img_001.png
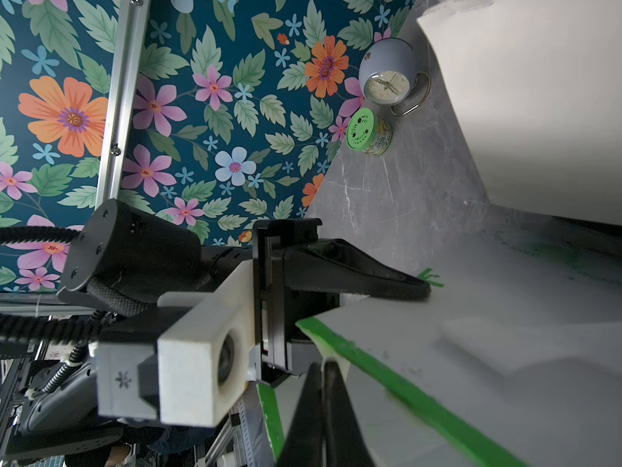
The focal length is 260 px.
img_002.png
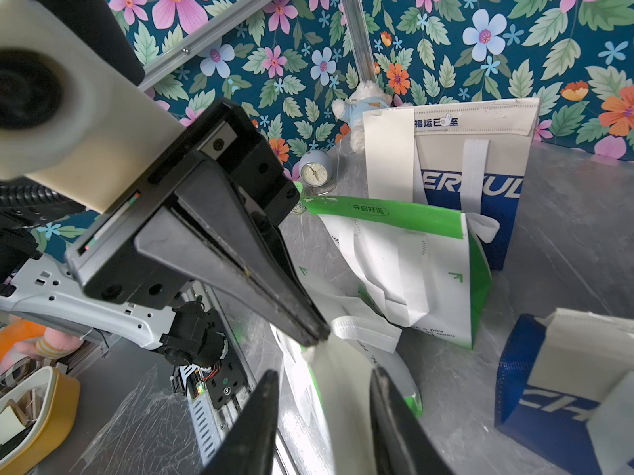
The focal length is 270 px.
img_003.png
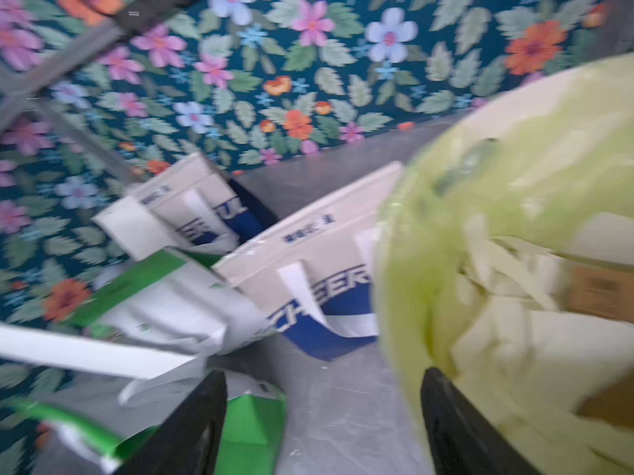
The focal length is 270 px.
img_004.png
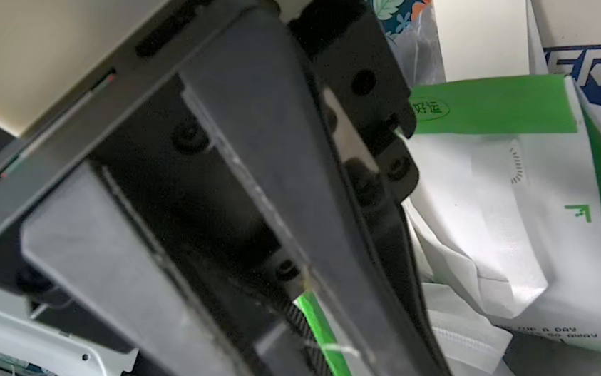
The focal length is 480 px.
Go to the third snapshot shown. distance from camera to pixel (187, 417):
8 cm
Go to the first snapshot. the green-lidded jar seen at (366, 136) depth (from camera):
44 cm
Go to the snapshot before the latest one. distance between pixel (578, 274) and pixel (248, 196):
46 cm
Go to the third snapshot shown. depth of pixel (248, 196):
50 cm
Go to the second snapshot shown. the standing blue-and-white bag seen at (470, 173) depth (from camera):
33 cm
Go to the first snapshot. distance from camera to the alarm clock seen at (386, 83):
39 cm
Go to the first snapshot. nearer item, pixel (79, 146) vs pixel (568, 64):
Pixel (568, 64)
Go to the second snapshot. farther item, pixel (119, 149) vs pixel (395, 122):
Pixel (395, 122)
